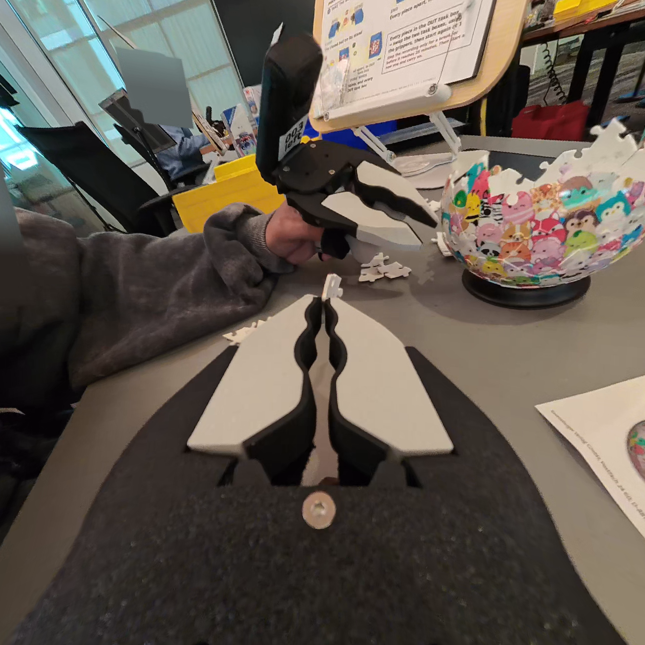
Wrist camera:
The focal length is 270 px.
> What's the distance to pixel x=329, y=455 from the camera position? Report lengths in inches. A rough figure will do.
It's 7 inches away.
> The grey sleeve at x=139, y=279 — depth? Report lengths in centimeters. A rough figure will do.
Around 33 centimeters.
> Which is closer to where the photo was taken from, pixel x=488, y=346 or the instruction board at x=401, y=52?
That would be pixel x=488, y=346.
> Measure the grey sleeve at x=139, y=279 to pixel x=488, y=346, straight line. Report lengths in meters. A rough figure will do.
I get 0.38 meters.
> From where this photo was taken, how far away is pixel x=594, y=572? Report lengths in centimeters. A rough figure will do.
Pixel x=594, y=572 sits about 11 centimeters away.
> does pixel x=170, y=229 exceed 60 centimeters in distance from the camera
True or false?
True
